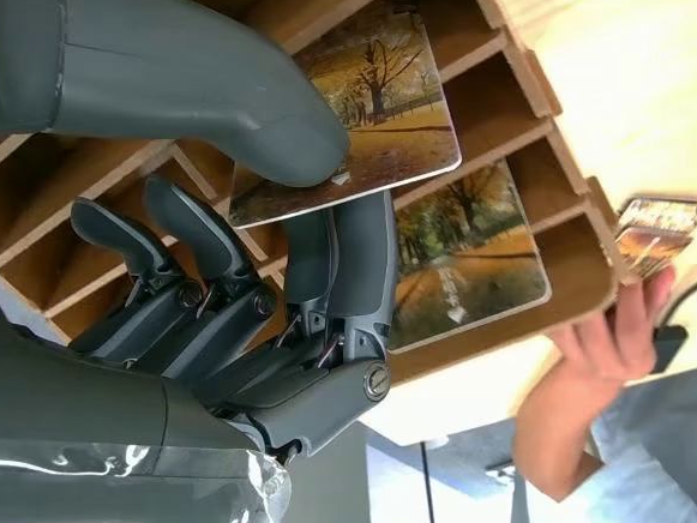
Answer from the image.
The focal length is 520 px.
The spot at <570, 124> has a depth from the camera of 24.4 centimeters.
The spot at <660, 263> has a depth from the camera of 32.1 centimeters.
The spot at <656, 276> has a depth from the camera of 32.6 centimeters.
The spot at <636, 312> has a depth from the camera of 32.6 centimeters.
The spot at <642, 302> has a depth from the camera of 32.6 centimeters.
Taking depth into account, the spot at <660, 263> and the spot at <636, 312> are 3.5 centimeters apart.
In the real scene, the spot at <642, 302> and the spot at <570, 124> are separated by 15.1 centimeters, point to point.
